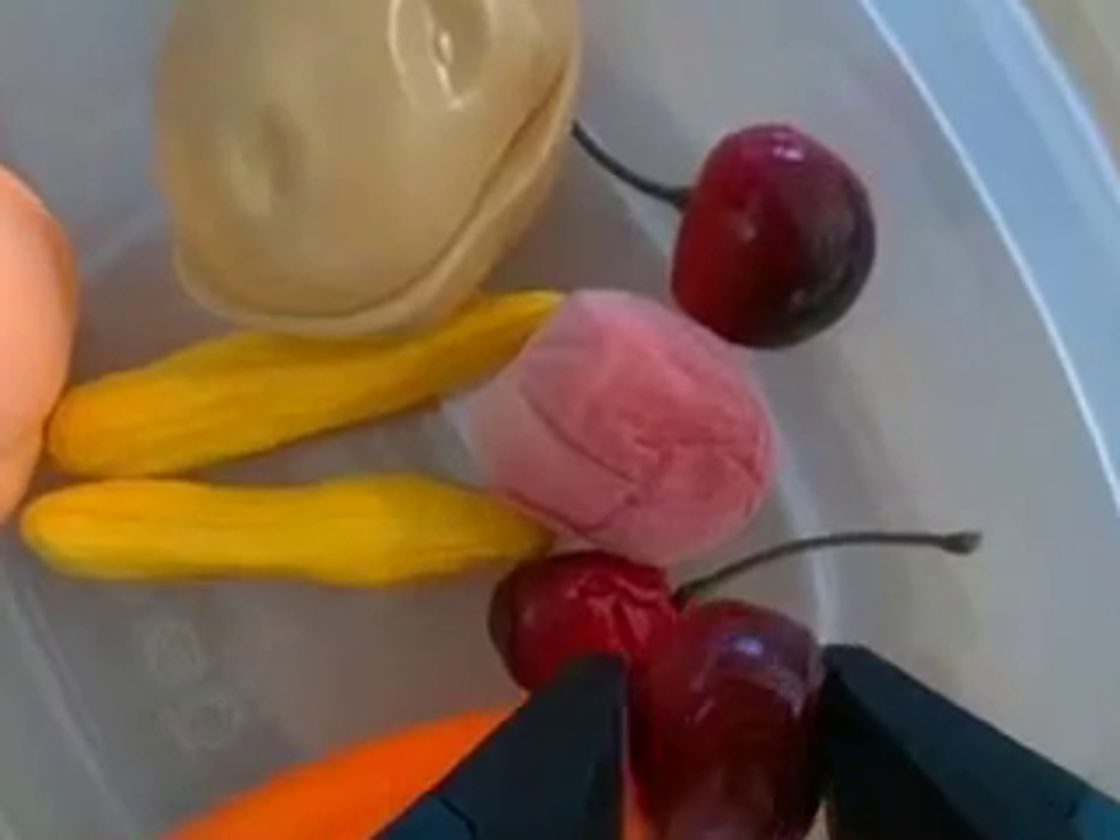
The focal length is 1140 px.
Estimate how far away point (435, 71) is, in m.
0.108
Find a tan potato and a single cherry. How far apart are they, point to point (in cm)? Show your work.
Tan potato: pixel (362, 78), depth ≈ 10.8 cm
Single cherry: pixel (778, 236), depth ≈ 11.7 cm
Offset across the image ≈ 4.3 cm
Depth offset = 11.7 - 10.8 = 0.9 cm
Straight-line distance = √(offset across the image² + depth offset²) = √(4.3² + 0.9²) = 4.4 cm
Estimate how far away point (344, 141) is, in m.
0.108
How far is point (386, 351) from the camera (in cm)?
12.9
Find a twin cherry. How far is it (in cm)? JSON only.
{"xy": [579, 610], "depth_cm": 12.3}
